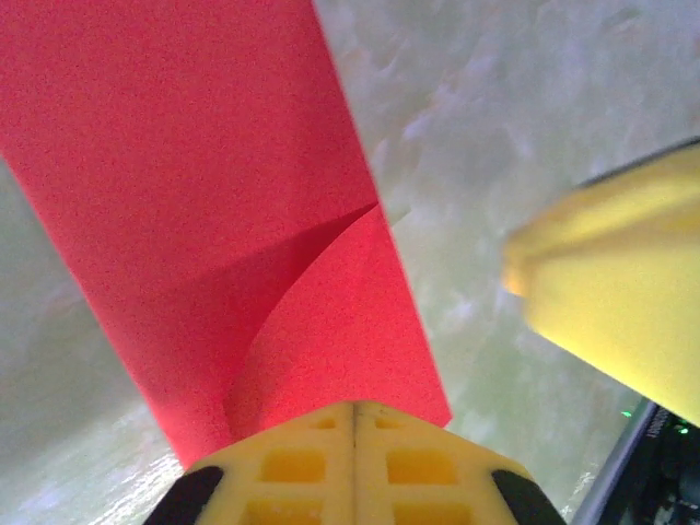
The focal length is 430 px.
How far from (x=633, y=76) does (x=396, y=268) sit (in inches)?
9.85

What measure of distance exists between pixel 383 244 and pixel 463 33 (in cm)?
10.2

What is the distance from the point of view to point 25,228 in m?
0.098

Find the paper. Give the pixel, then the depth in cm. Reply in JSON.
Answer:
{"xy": [219, 163], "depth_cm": 12.4}

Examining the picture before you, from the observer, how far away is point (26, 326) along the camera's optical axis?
0.322ft

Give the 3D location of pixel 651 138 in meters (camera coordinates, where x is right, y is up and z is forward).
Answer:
(0.219, 0.090, 0.310)

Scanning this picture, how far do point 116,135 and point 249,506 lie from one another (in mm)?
94

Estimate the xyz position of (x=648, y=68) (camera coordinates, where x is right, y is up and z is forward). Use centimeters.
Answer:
(21.2, 13.8, 30.2)

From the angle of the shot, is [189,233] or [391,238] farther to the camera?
[391,238]

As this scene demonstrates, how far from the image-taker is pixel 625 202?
10.2 centimetres

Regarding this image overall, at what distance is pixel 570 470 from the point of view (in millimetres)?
251

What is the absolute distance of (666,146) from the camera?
1.075ft

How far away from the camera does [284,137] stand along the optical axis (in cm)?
13.6

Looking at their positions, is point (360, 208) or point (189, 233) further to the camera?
point (360, 208)

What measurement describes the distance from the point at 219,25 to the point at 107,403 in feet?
0.353

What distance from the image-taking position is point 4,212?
9.5cm

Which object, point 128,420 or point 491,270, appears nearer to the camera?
point 128,420

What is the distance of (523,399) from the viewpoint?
220 millimetres
